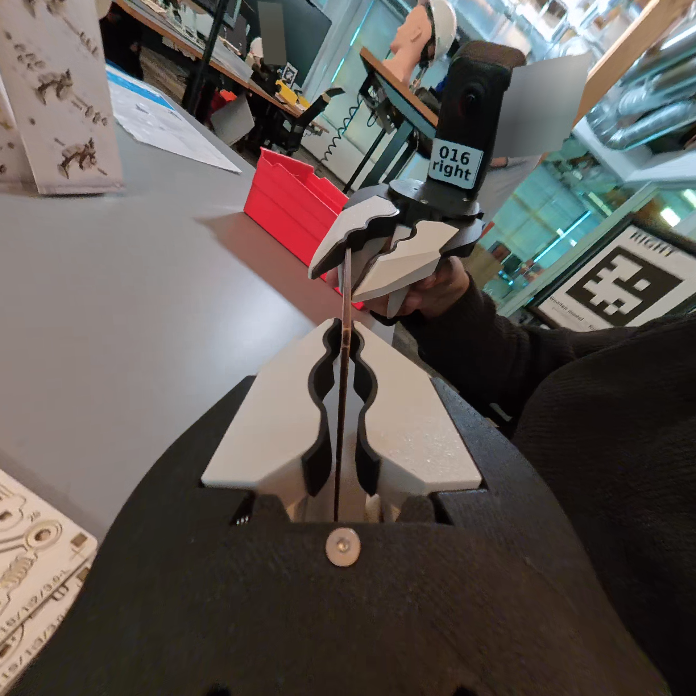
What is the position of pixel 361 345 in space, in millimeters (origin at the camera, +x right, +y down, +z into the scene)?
(5, -1, 113)

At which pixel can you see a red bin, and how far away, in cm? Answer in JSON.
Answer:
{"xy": [293, 211], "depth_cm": 47.1}

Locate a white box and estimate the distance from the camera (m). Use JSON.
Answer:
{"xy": [56, 94], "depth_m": 0.246}

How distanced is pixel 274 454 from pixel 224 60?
11.349 ft

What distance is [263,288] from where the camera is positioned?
38.0cm

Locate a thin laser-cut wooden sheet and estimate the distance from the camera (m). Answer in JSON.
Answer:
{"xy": [342, 395], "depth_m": 0.152}

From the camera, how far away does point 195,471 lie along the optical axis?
6.6 centimetres

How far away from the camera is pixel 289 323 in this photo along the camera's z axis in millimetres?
362

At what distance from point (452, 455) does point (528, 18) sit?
5142mm

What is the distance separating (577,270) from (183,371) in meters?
0.94

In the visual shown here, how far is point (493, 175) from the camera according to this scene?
1.62 m

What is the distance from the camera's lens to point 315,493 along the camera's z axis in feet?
0.25

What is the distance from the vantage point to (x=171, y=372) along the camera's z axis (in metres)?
0.22

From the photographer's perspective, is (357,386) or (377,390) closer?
(377,390)

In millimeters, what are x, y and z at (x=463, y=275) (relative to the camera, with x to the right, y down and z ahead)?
(110, -69, 278)

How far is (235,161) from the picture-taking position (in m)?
0.67

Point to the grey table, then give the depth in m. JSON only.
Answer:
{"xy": [113, 339], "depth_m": 0.211}

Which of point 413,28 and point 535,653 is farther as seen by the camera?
point 413,28

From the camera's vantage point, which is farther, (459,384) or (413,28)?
(413,28)

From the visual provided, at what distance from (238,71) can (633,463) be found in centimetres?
345.3

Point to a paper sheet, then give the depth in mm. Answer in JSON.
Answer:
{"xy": [165, 128], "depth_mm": 544}

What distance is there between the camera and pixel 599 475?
0.24m
